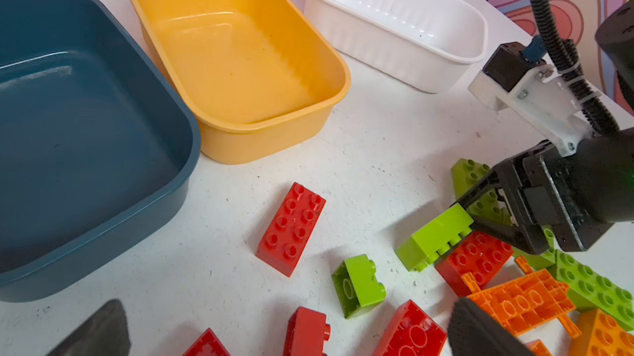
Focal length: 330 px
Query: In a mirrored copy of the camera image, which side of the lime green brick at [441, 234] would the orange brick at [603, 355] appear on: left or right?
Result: left
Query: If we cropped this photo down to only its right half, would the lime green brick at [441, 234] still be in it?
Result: yes
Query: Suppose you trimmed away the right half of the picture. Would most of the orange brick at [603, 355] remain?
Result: no
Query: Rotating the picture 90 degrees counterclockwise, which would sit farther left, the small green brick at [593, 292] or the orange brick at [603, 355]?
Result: the small green brick
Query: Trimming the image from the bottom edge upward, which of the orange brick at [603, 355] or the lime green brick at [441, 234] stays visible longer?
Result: the lime green brick
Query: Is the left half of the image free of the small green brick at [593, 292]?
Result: yes
